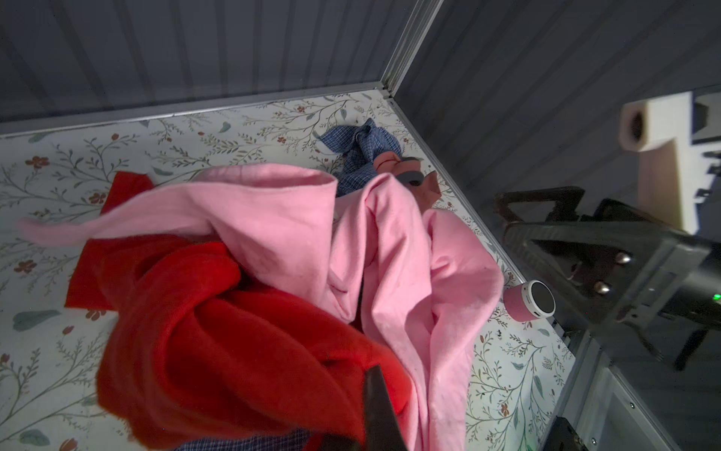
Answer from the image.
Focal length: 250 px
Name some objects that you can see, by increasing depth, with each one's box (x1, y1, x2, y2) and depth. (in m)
orange cloth: [374, 151, 441, 213], 0.430 m
blue checkered cloth: [319, 118, 403, 197], 0.435 m

